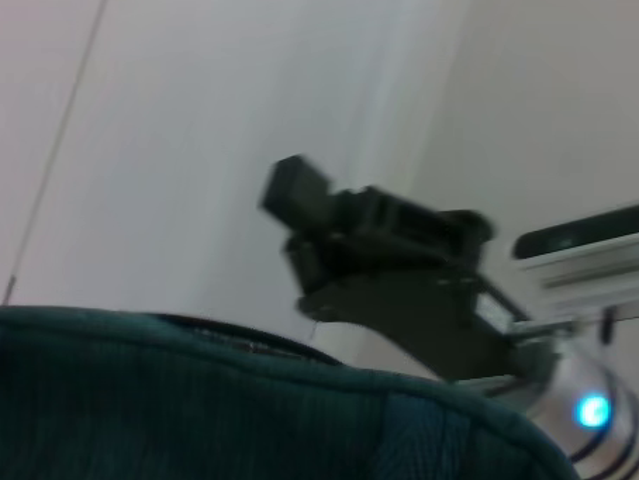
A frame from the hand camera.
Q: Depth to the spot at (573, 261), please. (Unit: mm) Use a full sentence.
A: The spot at (573, 261) lies at roughly 400 mm from the camera.
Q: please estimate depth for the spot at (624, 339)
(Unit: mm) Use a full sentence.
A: The z-distance from the camera to the spot at (624, 339) is 1579 mm.
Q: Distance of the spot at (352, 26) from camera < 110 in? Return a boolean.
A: True
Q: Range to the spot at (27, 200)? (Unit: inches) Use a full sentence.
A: The depth of the spot at (27, 200) is 23.8 in.
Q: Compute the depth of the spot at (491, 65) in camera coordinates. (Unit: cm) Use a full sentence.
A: The spot at (491, 65) lies at roughly 167.4 cm from the camera.
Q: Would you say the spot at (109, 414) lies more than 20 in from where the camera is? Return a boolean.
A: False
